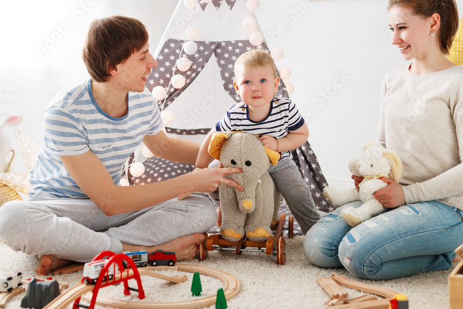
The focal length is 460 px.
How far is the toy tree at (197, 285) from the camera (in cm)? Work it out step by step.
Opposite edges: (196, 272), (196, 296)
True size ≈ 6.4 cm
Apparent size = 296 − 272 = 24 px
Depth = focal length × true size ÷ apparent size = 460 × 6.4 ÷ 24 = 122.7 cm
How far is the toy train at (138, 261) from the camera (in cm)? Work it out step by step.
Opposite edges: (83, 272), (174, 253)
True size ≈ 27.0 cm
Apparent size = √((174 − 83)² + (272 − 253)²) = 93 px
Depth = focal length × true size ÷ apparent size = 460 × 27.0 ÷ 93 = 133.5 cm
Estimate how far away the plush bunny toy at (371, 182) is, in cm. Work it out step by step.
Opposite edges: (341, 216), (400, 157)
True size ≈ 26.7 cm
Apparent size = √((400 − 341)² + (216 − 157)²) = 83 px
Depth = focal length × true size ÷ apparent size = 460 × 26.7 ÷ 83 = 148.0 cm
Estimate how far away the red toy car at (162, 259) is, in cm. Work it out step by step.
Opposite edges: (149, 257), (176, 257)
True size ≈ 8.2 cm
Apparent size = 176 − 149 = 27 px
Depth = focal length × true size ÷ apparent size = 460 × 8.2 ÷ 27 = 139.7 cm
